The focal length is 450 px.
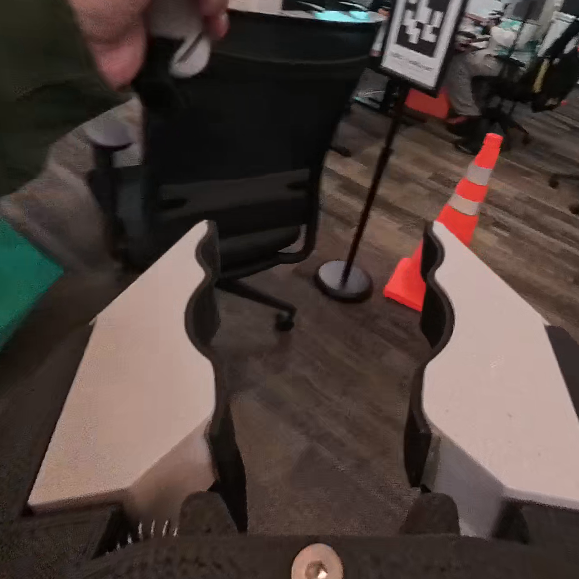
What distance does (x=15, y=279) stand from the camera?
126.1 centimetres

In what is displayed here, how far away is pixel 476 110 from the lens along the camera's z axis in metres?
3.54

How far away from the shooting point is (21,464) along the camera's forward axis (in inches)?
2.79

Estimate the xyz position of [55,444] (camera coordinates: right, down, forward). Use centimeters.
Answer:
(-3.5, 2.3, 7.3)

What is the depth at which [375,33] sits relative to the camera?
864 mm

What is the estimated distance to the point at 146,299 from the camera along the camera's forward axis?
0.334 ft

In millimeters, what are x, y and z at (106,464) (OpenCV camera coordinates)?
(-26, 25, 70)

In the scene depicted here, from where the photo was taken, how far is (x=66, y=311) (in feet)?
4.87

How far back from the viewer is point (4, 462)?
0.234ft

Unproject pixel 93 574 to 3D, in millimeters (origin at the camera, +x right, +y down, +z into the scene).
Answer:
(-22, 32, 54)

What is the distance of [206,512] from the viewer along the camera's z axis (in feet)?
0.20

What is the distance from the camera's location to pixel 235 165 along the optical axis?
1.01m
